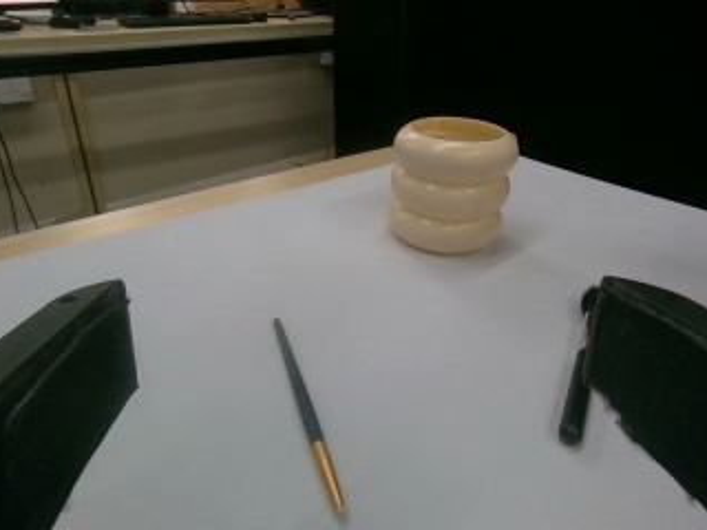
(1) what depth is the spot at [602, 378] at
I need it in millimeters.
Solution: Somewhere near 89 mm.
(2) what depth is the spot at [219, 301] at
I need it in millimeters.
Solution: Somewhere near 350 mm.
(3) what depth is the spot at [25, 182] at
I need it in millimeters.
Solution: Somewhere near 1290 mm.
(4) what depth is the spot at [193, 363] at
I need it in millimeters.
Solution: Somewhere near 292 mm.
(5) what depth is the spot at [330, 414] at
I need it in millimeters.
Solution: Somewhere near 266 mm.
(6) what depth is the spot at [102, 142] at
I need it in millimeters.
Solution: Somewhere near 1407 mm.
